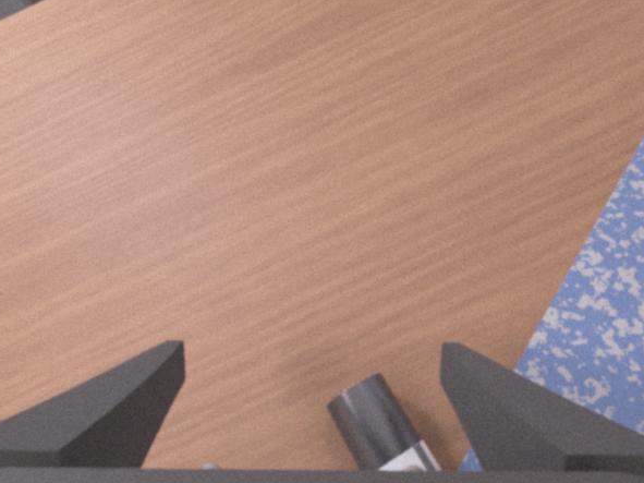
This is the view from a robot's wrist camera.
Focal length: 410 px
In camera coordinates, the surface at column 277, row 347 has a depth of 19.0 cm.
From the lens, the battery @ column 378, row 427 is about 14.4 cm away.
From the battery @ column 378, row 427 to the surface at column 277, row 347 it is 6.4 cm.
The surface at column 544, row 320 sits 17.4 cm from the camera.
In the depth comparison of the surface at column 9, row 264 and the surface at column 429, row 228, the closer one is the surface at column 429, row 228.
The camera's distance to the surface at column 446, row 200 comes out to 20.7 cm.
